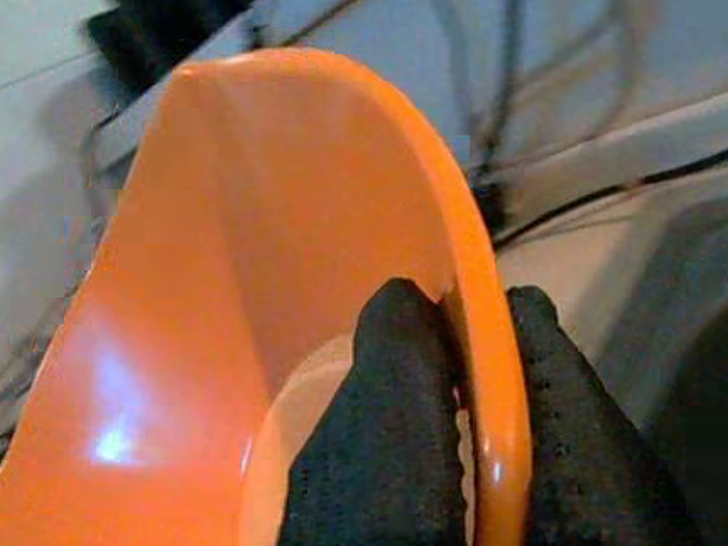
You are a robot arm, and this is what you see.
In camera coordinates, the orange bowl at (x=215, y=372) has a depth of 216 millimetres.
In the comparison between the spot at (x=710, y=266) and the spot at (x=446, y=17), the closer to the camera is the spot at (x=710, y=266).
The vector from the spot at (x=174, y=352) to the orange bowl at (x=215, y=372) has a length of 15 millimetres.
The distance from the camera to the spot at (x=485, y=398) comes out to 67 millimetres.
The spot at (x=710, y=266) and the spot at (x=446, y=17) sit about 231 millimetres from each other.
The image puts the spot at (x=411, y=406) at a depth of 65 millimetres.
